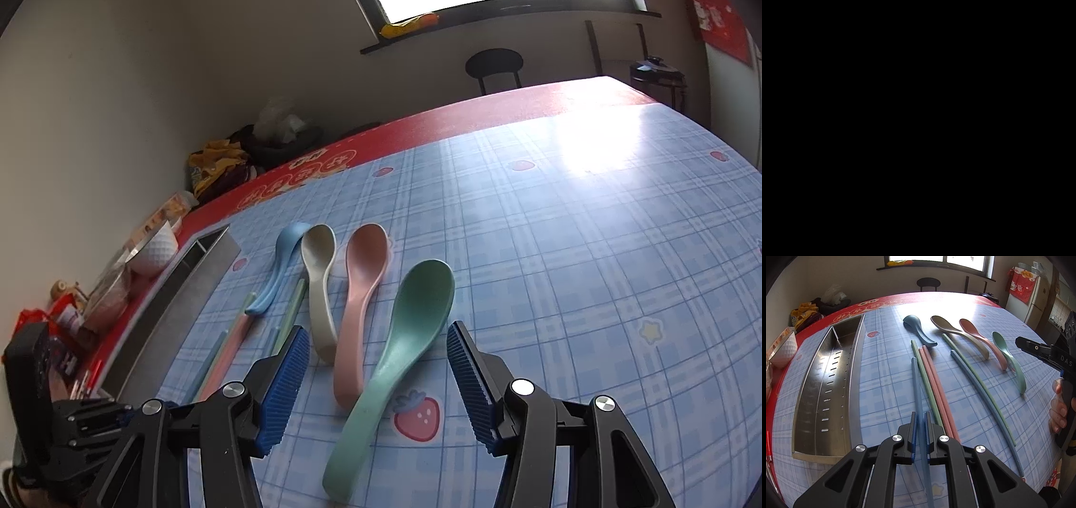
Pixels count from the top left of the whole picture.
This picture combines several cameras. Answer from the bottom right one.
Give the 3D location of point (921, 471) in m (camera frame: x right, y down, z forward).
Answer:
(0.002, 0.086, 0.097)

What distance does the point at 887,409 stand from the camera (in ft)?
0.445

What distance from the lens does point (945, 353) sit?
0.192 m

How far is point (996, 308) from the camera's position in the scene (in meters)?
0.416

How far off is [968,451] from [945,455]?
0.055 feet

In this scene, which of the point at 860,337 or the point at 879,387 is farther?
the point at 860,337

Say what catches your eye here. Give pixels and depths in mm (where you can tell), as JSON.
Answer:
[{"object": "white bowl", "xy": [783, 349]}, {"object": "stool", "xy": [928, 283], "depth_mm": 885}, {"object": "green chopstick", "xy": [925, 376], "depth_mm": 158}, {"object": "blue chopstick", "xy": [916, 382], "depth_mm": 155}]

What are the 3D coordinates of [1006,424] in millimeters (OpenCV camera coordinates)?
(108, 50, 115)

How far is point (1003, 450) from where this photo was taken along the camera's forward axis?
101mm

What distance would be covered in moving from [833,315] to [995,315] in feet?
2.269

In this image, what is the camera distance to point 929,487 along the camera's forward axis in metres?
0.086

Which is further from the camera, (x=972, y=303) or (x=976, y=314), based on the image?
(x=972, y=303)

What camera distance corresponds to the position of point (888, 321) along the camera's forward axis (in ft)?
0.869

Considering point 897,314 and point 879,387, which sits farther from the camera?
point 897,314

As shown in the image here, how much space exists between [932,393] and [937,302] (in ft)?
1.283

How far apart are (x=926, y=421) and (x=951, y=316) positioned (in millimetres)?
301

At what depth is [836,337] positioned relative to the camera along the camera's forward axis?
8.87 inches

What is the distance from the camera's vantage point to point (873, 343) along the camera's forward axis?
21.1cm
